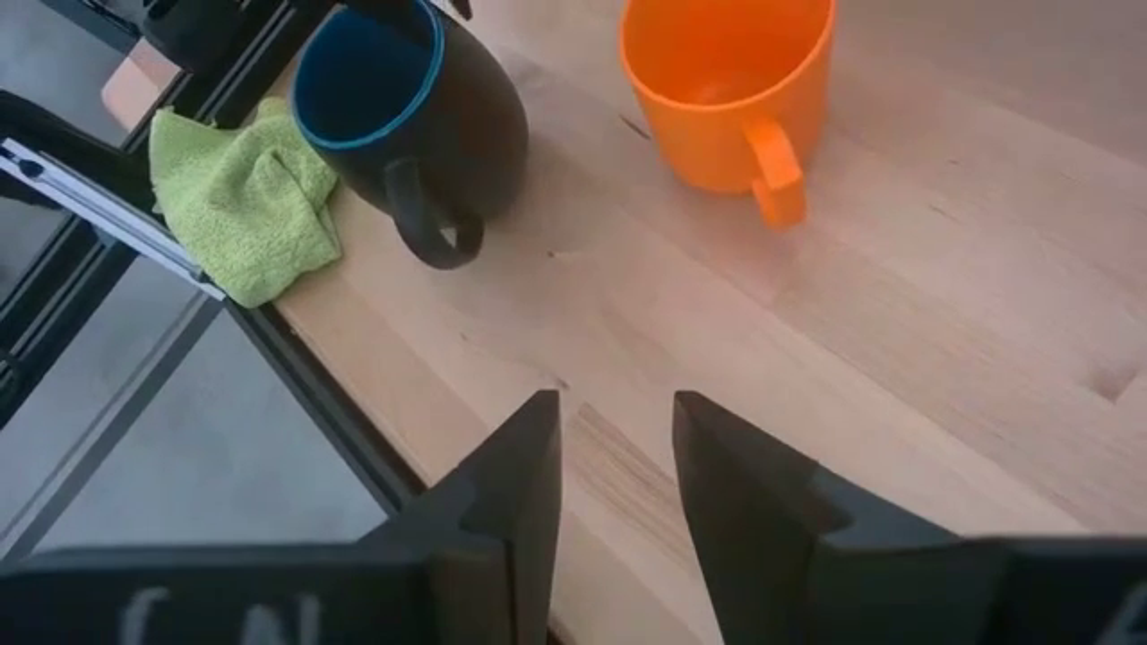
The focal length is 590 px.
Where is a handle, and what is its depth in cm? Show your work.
Position in the image: (420, 214)
Endpoints: (386, 180), (472, 259)
Span in pixels = sqrt((472 - 386)^2 + (259 - 180)^2) = 117 px
True span ≈ 5.7 cm
Depth = focal length * true span / span in pixels = 590 * 5.7 / 117 = 28.7 cm
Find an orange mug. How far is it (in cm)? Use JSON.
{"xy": [723, 56], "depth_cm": 29.8}
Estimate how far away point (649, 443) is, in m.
0.293
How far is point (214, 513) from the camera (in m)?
1.484
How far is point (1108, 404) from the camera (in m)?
0.234
